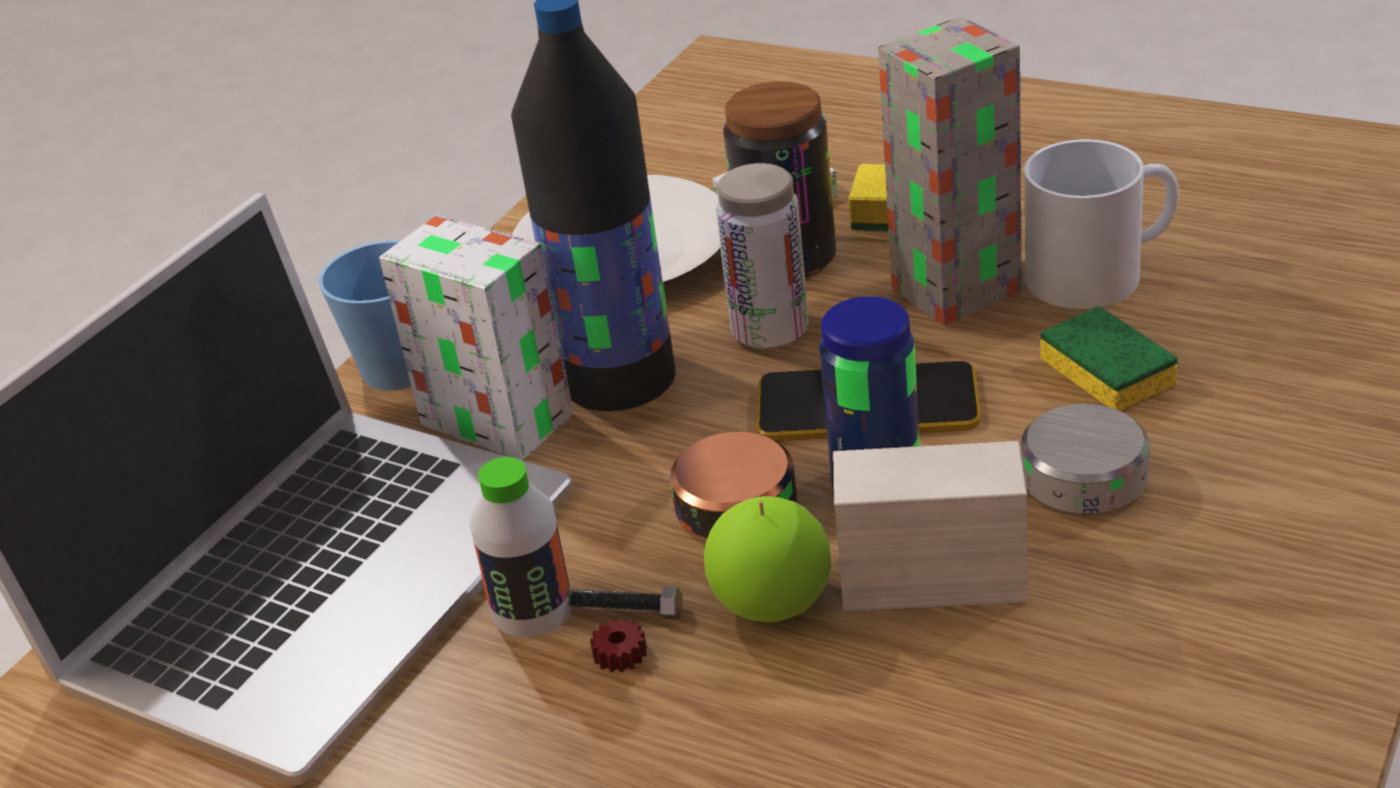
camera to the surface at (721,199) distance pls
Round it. roughly 4 ft
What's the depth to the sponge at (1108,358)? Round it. roughly 4 ft
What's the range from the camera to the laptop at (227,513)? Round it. roughly 4 ft
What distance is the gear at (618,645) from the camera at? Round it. roughly 4 ft
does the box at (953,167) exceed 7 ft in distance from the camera no
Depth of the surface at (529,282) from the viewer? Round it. roughly 4 ft
